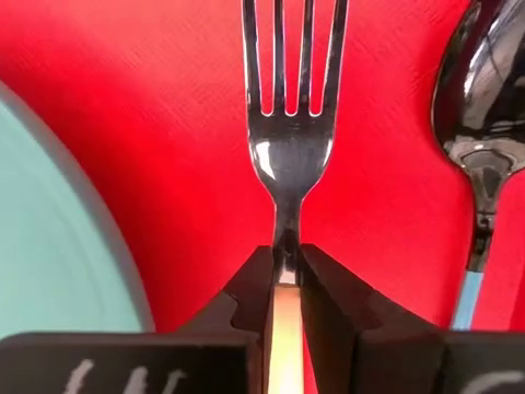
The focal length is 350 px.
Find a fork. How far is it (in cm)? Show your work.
Position in the image: (290, 137)
Opposite edges: (248, 142), (331, 142)
Size in the image = 331 - 248 = 83 px
Actual size ≈ 2.4 cm
Depth = focal length × actual size / size in the image = 350 × 2.4 / 83 = 10.1 cm
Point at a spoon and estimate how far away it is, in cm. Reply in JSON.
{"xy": [511, 76], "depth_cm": 9.4}
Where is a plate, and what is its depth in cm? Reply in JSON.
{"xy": [15, 266], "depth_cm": 14.8}
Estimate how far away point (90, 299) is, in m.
0.143
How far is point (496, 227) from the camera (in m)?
0.109
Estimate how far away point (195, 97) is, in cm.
11.7
